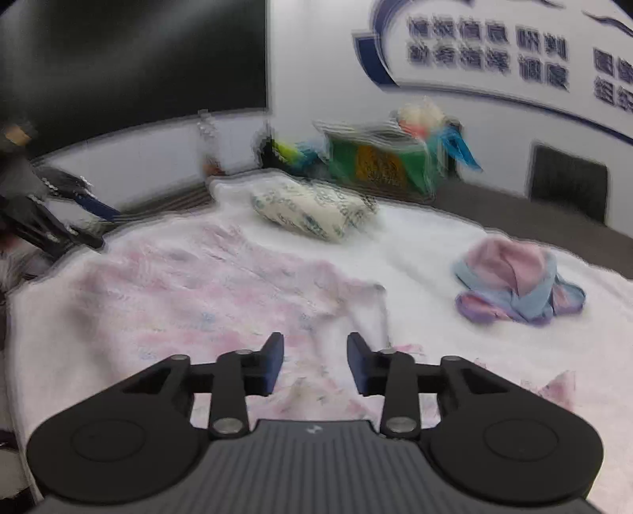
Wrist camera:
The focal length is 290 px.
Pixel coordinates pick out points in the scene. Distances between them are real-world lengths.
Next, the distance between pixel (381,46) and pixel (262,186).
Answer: It comes to 2478 mm.
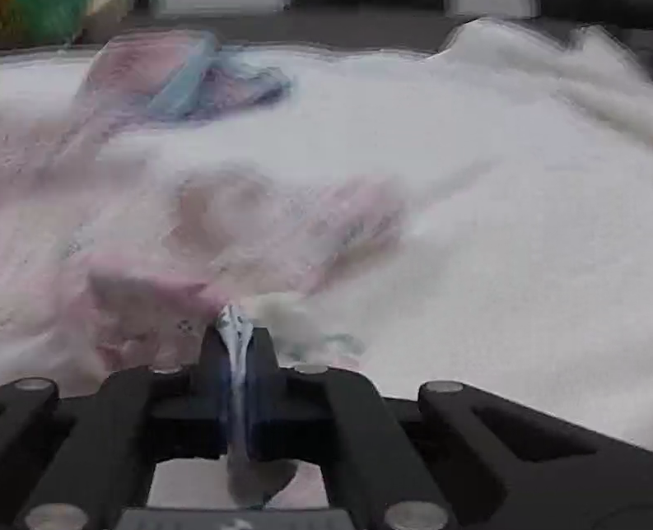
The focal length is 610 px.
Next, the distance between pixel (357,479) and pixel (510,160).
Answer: It comes to 363 mm.
